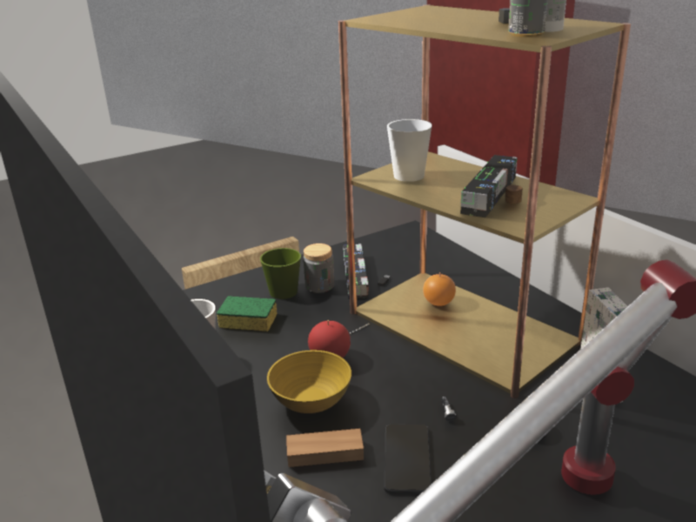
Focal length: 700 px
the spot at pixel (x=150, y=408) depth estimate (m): 0.57
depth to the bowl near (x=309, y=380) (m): 1.28
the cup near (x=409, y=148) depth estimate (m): 1.30
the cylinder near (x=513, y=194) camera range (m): 1.21
